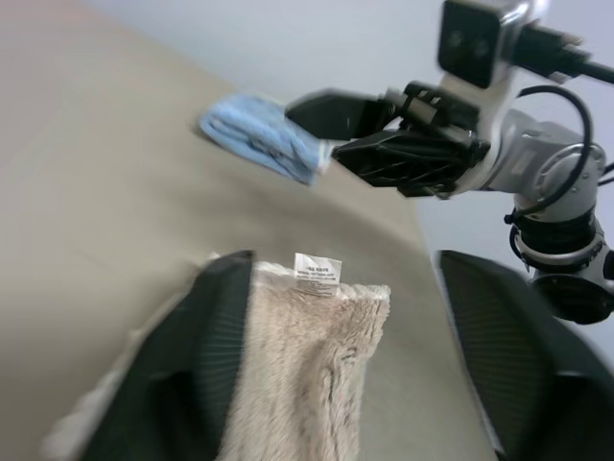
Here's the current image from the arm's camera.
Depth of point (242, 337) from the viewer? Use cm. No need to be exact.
about 9cm
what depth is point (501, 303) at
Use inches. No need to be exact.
about 3in
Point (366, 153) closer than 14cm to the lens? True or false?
false
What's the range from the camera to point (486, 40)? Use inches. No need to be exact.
about 7in
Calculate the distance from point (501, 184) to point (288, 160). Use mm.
about 242mm
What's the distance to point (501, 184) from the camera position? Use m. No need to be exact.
about 0.27m
